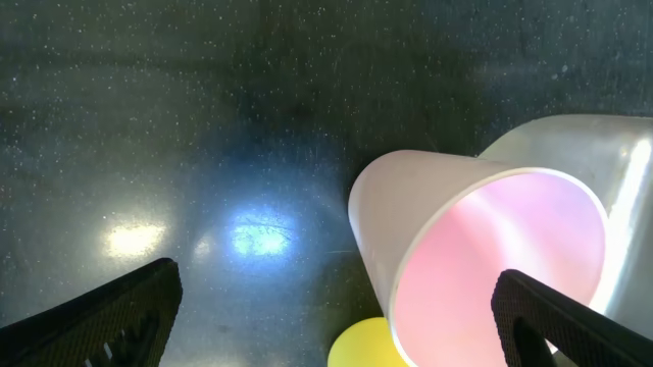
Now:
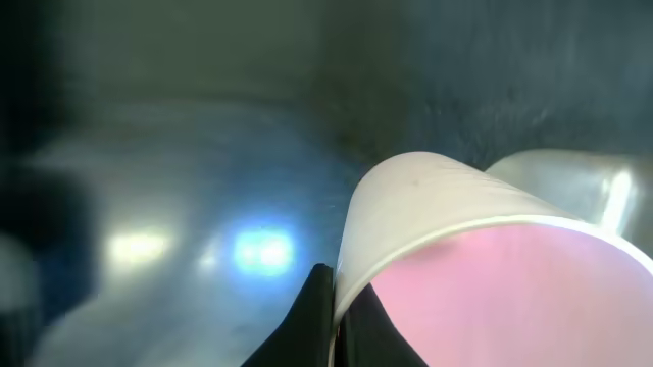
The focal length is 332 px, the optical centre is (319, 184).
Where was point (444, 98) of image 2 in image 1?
[436, 52]
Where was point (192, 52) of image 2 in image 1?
out of view
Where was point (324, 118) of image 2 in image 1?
[277, 86]
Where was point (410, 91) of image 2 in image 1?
[391, 44]
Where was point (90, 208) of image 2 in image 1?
out of view
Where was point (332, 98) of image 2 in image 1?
[284, 58]
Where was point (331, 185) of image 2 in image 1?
[292, 174]
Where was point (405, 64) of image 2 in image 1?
[382, 7]
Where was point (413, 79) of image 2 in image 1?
[394, 27]
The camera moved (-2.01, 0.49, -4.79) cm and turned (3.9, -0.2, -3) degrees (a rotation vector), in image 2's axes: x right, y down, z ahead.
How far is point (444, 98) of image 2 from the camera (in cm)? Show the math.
In image 1: (436, 52)
Lens distortion: small
Without the rotation = (436, 52) rotated by (-3.9, 0.2, 3) degrees = (441, 83)
Parallax in y = 83 - 98 = -15 px
Pixels from centre = 83 - 184 = -101 px
Depth = (focal length * move down - pixels from centre * move ahead) / parallax = (332 * 0.49 - (-101) * (-4.79)) / (-15) = (162.68 - 483.79) / (-15) = -321.11 / (-15) = 21.4 cm
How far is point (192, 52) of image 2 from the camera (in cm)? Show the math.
In image 1: out of view, so can't triangulate
Depth: about 17.4 cm
